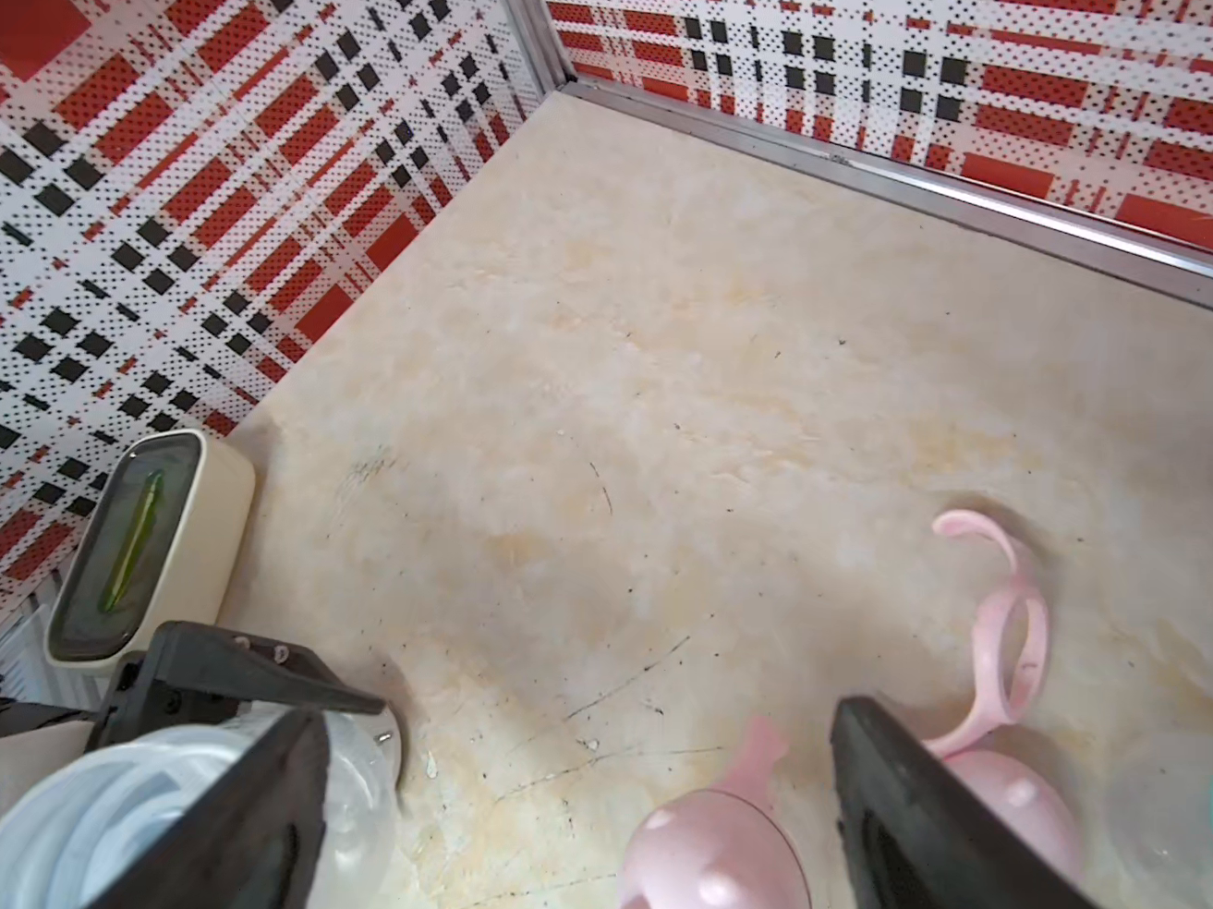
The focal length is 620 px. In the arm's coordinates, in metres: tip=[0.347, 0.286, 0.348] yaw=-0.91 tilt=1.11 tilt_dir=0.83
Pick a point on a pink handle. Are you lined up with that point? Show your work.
Pink handle: pixel (1000, 707)
Spot straight below the gripper: (718, 829)
Offset right in the image ≈ 0.136 m
Offset up in the image ≈ 0.058 m
Image right, in the arm's axes = (cos(yaw), sin(yaw)) = (cos(-0.91), sin(-0.91)) = (0.614, -0.790)
Image up, in the arm's axes = (-sin(yaw), cos(yaw)) = (0.790, 0.614)
Move = offset right · image right + offset up · image up = 0.136 · (0.614, -0.790) + 0.058 · (0.790, 0.614) = (0.129, -0.072) m
Goal = tip + move = (0.347, 0.286) + (0.129, -0.072) = (0.476, 0.214) m
Distance to move = √(0.129² + (-0.072)²) = 0.148 m
Lined up (within 0.02 m)? 0.148 ≥ 0.02, so no
